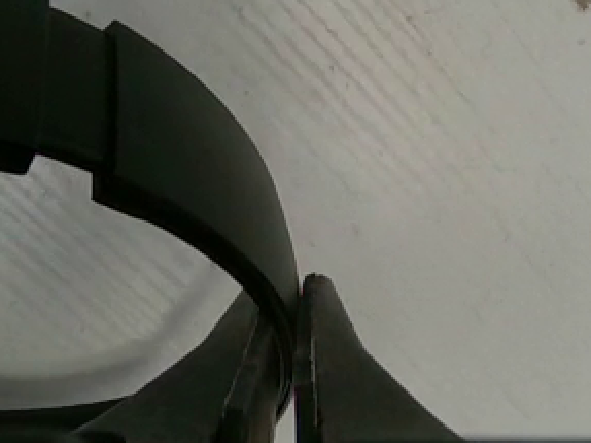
Work out which of the spot at pixel (561, 365) and the spot at pixel (291, 260) is closer to the camera. Format: JSON
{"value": "spot at pixel (291, 260)"}

Estimate depth: the spot at pixel (141, 44). Give it in centimeters. Format: JSON
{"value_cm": 10.0}

Looking at this photo, is the spot at pixel (25, 40) or the spot at pixel (151, 324) farther from where the picture was taken? Format: JSON
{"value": "spot at pixel (151, 324)"}

